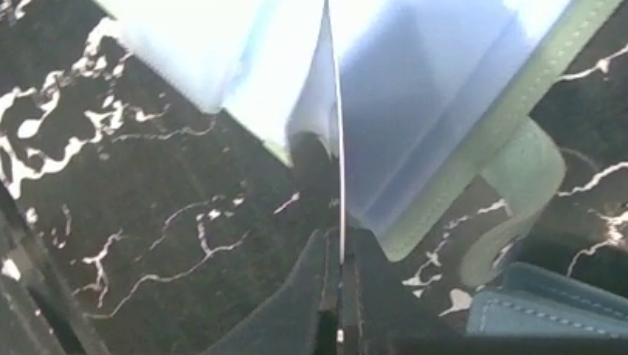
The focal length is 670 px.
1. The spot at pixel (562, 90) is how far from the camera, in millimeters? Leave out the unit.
167
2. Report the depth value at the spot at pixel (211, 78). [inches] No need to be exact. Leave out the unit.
8
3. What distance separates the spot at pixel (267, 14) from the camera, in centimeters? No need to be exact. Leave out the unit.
20
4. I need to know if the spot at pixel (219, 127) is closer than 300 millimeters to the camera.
Yes.
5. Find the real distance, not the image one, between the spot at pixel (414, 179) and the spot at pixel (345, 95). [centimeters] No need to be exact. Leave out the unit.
3
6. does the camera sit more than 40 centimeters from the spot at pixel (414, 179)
No.
